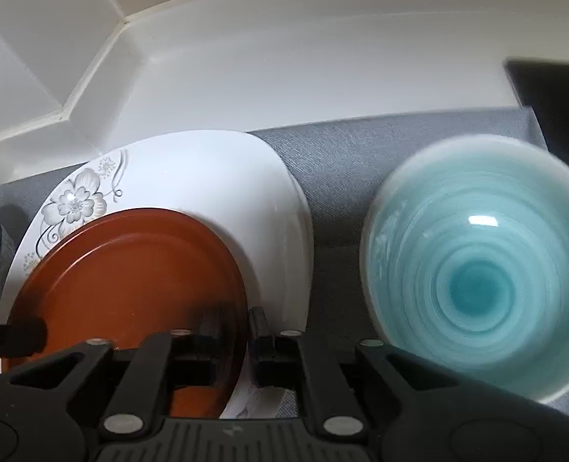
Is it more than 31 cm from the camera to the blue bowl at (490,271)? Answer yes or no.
No
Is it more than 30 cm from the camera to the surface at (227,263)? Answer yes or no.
No
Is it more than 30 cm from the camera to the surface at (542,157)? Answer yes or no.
No
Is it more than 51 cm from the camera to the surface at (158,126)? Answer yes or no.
No
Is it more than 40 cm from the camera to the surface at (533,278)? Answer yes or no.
No
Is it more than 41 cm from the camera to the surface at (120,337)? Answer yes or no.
No
